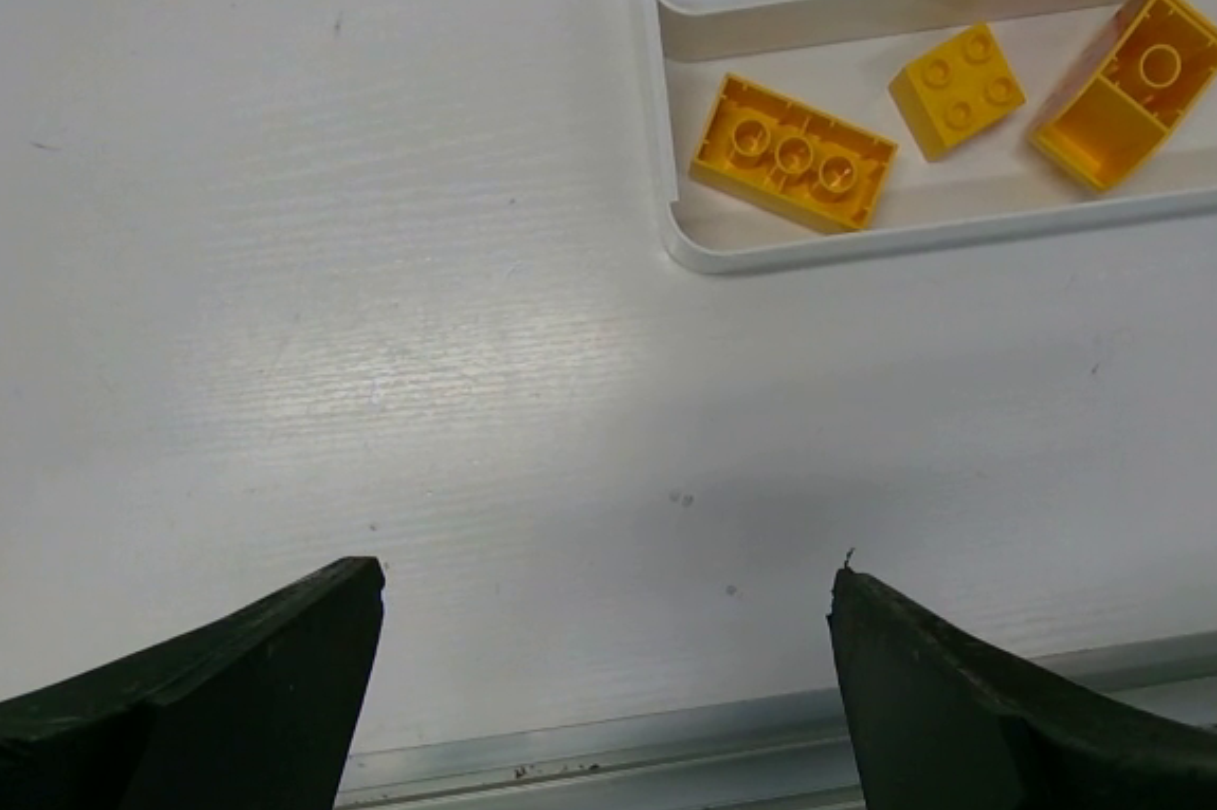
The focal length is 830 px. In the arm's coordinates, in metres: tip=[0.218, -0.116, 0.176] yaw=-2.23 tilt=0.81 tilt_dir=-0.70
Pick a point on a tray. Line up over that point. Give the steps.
Tray: pixel (826, 43)
Going straight down, the gripper lands at: (605, 501)
Gap right in the picture ≈ 0.079 m
Gap up in the picture ≈ 0.166 m
Picture right, in the arm's axes = (cos(yaw), sin(yaw)) = (cos(-2.23), sin(-2.23)) = (-0.612, -0.790)
Picture up, in the arm's axes = (-sin(yaw), cos(yaw)) = (0.790, -0.612)
Move = gap right × picture right + gap up × picture up = 0.079 × (-0.612, -0.790) + 0.166 × (0.790, -0.612) = (0.083, -0.164) m
Target = tip + move = (0.218, -0.116) + (0.083, -0.164) = (0.301, -0.280) m
Distance to move = √(0.083² + (-0.164)²) = 0.184 m
Lined up before moving (within 0.02 m)? 0.184 ≥ 0.02, so no
